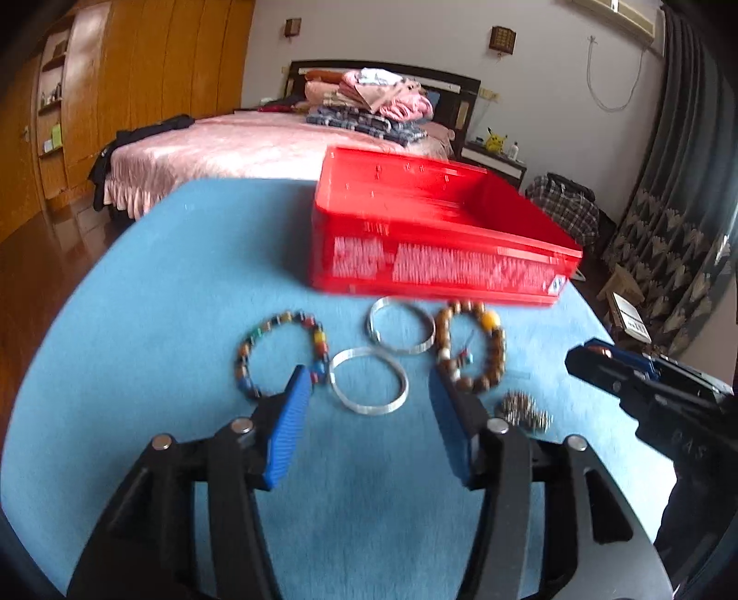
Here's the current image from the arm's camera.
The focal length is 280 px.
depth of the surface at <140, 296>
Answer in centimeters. 17.7 cm.
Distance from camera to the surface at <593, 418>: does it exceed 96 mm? Yes.
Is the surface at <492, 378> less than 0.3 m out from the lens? Yes.
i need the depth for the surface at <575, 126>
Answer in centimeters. 147.3 cm.
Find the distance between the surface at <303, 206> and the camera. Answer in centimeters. 33.2 cm.
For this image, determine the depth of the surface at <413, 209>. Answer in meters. 0.370 m.
